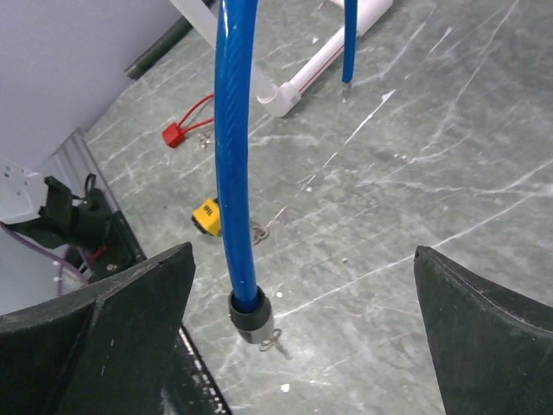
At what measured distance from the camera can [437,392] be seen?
1.153 ft

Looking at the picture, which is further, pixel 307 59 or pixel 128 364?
pixel 307 59

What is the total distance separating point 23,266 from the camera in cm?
76.9

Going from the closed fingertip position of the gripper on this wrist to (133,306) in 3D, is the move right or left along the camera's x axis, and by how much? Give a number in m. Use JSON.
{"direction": "left", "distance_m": 0.049}

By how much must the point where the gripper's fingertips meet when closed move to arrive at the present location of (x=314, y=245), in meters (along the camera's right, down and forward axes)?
(0.039, 0.029, 0.324)

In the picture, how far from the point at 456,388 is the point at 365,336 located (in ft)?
1.059

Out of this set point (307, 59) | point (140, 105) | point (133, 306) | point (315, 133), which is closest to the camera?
point (133, 306)

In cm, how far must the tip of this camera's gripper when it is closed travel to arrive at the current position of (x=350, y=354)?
30.4

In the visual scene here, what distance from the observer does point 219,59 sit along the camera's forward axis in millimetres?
129

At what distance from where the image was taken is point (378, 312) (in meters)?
0.406

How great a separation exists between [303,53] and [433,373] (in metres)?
0.490

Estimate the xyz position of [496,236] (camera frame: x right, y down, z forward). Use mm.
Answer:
(231, 30, 370)

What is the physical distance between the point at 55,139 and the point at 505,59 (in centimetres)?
84.9

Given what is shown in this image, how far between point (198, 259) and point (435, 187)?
34.4 centimetres

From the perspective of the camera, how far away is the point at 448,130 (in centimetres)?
43.3

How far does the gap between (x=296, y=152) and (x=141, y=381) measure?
17.74 inches

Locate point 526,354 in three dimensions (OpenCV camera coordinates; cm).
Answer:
(4.6, 2.7, 6.4)

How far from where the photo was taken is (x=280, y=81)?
1.974 ft

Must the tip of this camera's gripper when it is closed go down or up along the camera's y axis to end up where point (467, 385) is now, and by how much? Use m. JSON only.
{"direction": "down", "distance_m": 0.027}

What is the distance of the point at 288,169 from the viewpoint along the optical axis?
1.756 feet

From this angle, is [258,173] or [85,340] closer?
[85,340]

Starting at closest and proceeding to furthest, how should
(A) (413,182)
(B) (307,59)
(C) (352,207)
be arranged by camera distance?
(A) (413,182) < (C) (352,207) < (B) (307,59)

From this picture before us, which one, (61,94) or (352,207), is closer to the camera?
(352,207)

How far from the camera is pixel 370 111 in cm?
49.9

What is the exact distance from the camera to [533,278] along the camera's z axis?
1.116ft

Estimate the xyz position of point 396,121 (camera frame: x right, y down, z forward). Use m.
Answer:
(0.156, -0.112, 0.474)

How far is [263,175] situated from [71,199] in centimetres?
30.0
